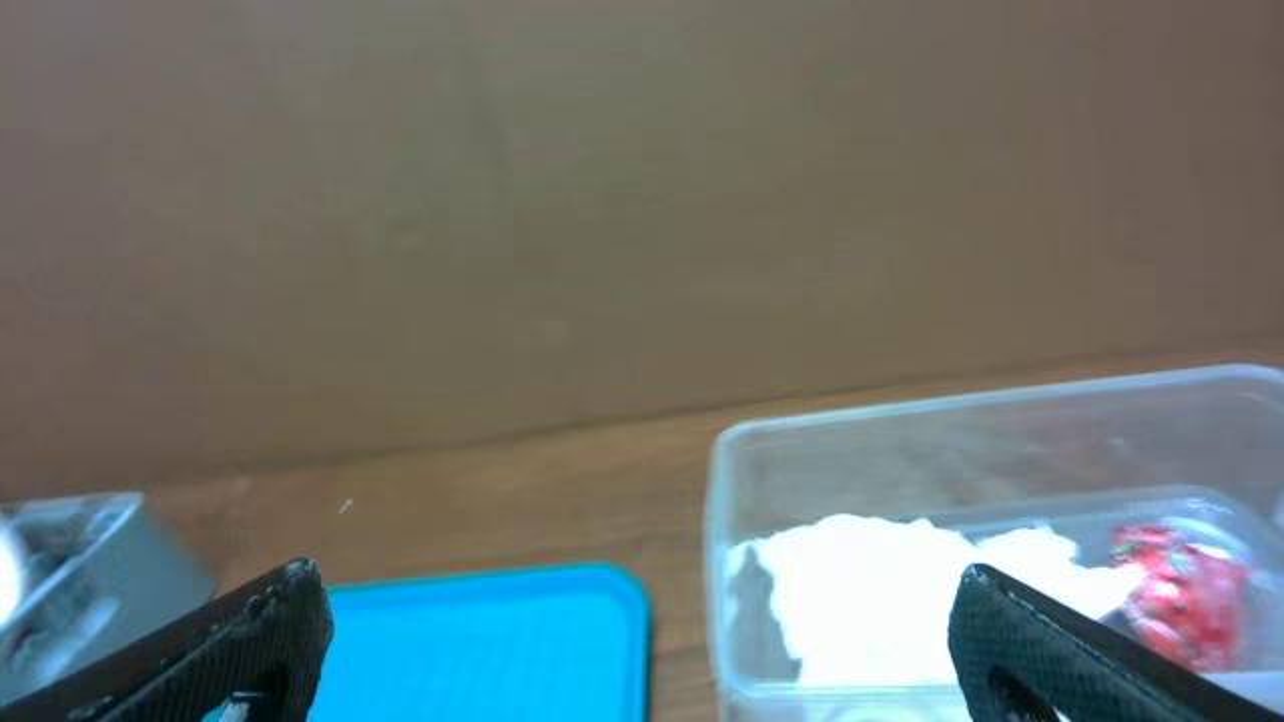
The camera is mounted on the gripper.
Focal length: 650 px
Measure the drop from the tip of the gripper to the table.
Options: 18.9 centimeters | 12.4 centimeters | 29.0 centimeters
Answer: 29.0 centimeters
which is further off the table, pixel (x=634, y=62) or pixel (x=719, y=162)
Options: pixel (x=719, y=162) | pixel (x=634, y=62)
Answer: pixel (x=634, y=62)
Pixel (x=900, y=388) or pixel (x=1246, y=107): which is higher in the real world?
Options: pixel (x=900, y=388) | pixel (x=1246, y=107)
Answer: pixel (x=1246, y=107)
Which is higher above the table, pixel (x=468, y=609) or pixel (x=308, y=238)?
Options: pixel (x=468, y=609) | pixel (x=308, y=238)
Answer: pixel (x=308, y=238)
